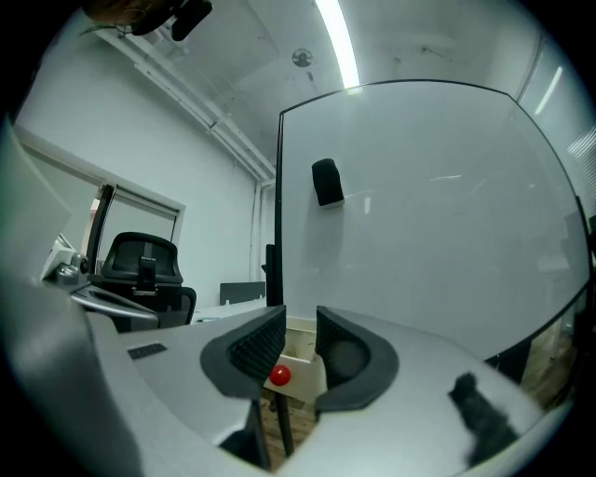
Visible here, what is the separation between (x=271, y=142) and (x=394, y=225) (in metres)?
3.00

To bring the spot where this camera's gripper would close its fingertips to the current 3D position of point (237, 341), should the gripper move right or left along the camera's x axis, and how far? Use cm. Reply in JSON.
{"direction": "left", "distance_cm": 1.9}

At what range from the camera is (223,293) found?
142.5 centimetres

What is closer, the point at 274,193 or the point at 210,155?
the point at 210,155

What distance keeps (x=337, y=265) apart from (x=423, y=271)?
0.16 metres

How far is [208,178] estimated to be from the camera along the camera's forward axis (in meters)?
1.54

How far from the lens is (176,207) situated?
1.21m

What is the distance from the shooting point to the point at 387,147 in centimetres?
26.2

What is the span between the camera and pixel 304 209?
317mm

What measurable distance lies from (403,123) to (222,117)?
1923mm

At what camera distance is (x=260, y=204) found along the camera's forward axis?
8.104 feet

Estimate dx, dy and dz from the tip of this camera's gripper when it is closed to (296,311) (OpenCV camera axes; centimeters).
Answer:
(-0.2, 10.0, 17.0)

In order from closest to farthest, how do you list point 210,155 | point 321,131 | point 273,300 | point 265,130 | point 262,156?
point 273,300 < point 321,131 < point 210,155 < point 262,156 < point 265,130

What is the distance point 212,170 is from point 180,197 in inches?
25.41

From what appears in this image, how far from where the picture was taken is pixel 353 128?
1.016ft

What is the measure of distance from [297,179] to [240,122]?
99.41 inches

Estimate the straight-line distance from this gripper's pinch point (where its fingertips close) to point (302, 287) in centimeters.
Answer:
18.3

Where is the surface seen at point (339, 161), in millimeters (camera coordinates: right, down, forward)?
(92, -184, 306)

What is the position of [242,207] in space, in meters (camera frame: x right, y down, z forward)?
(-0.925, -0.500, 2.114)

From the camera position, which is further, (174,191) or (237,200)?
(237,200)

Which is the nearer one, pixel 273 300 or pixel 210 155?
pixel 273 300

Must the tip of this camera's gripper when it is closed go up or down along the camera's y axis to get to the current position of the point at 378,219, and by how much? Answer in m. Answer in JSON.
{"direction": "up", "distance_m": 0.090}

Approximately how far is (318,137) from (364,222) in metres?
0.28

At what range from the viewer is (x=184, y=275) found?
1165mm

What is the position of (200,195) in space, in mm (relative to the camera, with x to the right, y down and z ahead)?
(-1199, -522, 1440)

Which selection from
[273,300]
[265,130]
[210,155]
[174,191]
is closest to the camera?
[273,300]

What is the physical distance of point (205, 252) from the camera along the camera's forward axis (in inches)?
56.51
